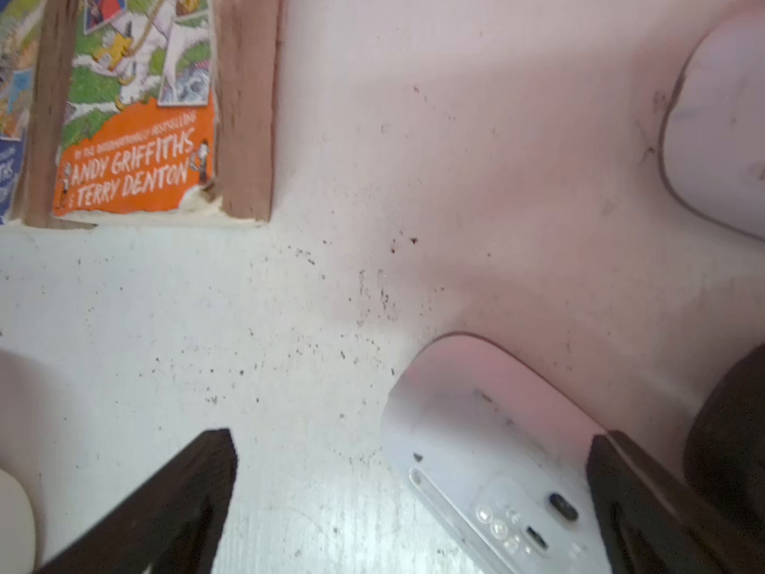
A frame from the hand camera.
**Question:** Tell me if the tool tip is pointed at the upside-down white mouse @ [485, 456] with no more than 1.2 centimeters of miss.
**Answer:** No

**Question:** What's the z-distance of the upside-down white mouse @ [485, 456] from the camera?
**Answer:** Approximately 11.1 centimeters

